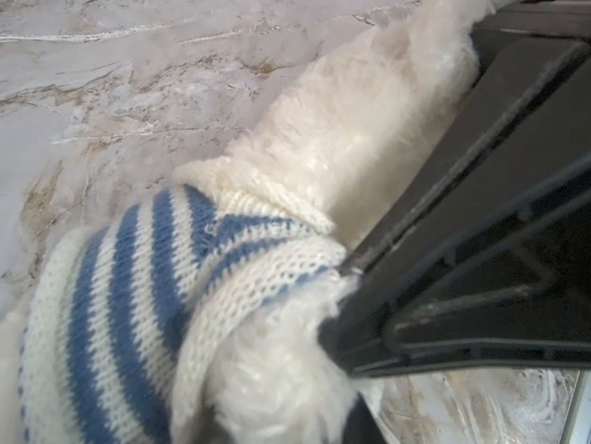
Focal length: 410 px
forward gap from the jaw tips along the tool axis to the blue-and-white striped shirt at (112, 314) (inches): 0.7
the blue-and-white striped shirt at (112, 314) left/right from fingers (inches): left 1.6
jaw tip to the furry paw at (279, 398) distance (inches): 0.7
